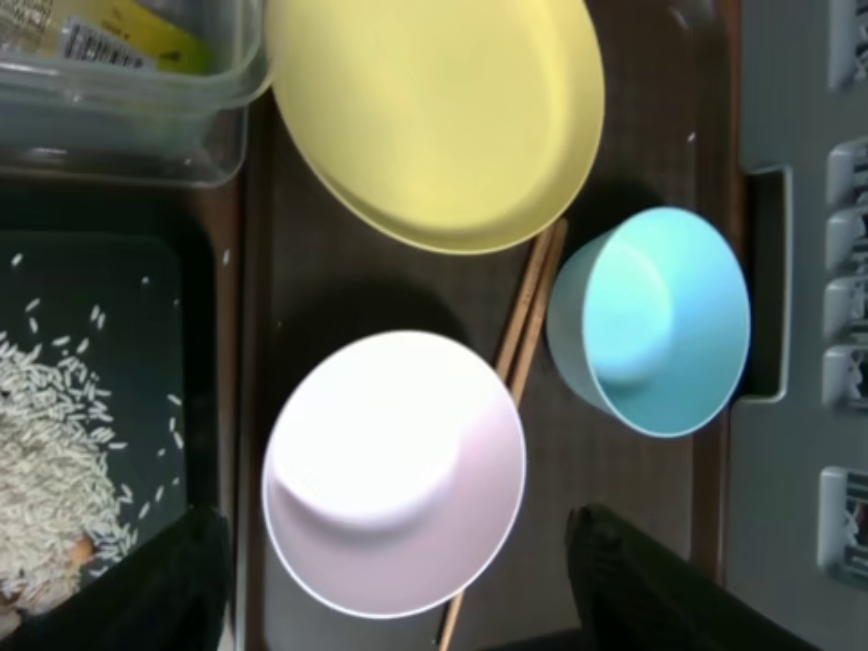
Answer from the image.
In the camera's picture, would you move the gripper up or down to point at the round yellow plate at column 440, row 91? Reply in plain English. Looks like up.
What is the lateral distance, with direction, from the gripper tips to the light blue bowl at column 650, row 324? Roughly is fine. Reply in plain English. Around 156 millimeters right.
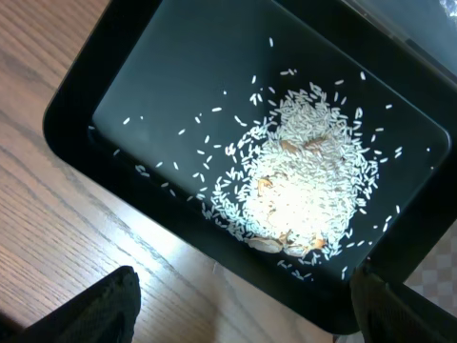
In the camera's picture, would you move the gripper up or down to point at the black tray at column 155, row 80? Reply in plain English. Looks like up.
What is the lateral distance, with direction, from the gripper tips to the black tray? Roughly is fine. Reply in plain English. Around 67 millimeters left.
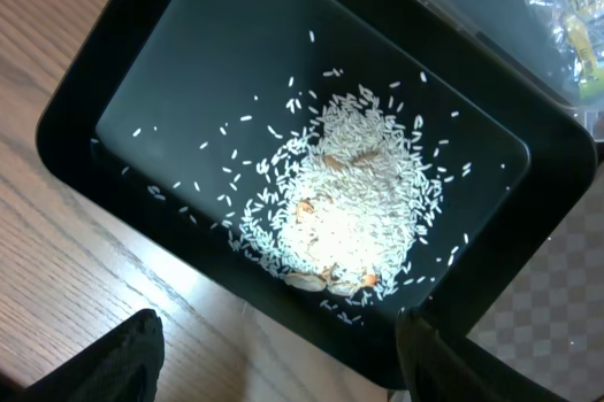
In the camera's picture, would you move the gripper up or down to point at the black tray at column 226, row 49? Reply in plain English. Looks like up.
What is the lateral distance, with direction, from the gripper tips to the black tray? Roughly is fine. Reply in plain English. Around 31 millimeters left.
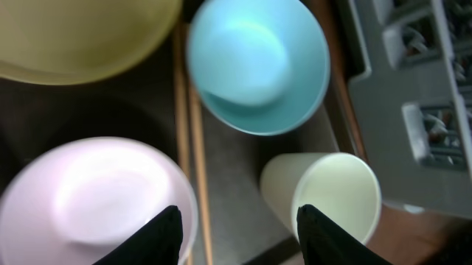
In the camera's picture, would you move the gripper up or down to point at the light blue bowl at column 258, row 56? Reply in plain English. Looks like up.
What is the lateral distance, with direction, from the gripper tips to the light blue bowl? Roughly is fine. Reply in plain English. Around 21 millimeters right.
